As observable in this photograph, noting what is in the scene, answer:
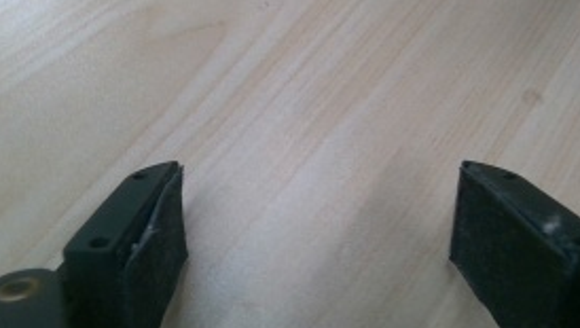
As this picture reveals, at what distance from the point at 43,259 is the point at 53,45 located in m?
0.065

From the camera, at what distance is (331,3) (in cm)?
15.0

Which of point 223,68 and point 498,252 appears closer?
point 498,252

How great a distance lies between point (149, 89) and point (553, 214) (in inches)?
4.03

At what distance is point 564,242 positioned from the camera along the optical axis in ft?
0.224

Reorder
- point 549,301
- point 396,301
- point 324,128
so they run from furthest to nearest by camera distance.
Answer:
point 324,128, point 396,301, point 549,301

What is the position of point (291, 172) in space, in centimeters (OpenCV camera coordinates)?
(0.0, 0.2, 12.0)

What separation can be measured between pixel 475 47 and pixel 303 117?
62 mm

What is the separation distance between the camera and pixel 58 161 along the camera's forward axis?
116mm

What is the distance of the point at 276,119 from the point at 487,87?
65mm

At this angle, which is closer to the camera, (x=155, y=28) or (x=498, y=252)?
(x=498, y=252)

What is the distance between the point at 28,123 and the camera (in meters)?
0.121

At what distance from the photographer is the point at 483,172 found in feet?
0.299

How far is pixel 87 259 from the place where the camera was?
59mm

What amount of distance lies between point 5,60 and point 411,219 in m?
0.122

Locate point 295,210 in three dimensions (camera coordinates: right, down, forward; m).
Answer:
(0.001, 0.012, 0.115)

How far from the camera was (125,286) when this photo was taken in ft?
0.201

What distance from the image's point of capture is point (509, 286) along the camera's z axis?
0.260 feet

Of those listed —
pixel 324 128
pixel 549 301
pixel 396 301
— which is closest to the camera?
pixel 549 301

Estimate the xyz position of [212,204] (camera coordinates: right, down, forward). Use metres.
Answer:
(-0.019, 0.010, 0.115)

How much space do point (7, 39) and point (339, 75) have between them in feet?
0.326

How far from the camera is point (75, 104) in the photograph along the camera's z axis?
0.409ft
